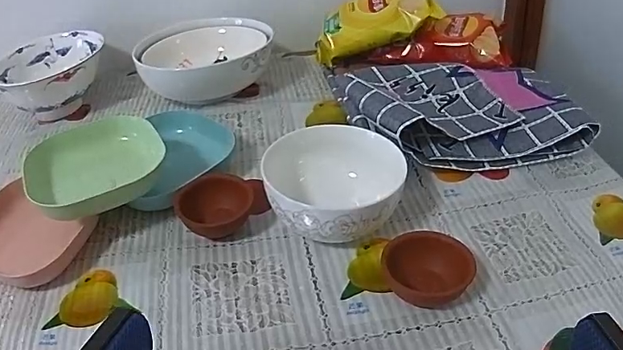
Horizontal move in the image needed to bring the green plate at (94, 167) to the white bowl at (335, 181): right.
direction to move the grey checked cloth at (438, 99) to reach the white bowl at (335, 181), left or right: left
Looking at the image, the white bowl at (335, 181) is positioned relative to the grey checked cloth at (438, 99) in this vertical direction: down.
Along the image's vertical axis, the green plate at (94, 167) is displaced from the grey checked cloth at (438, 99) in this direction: down.
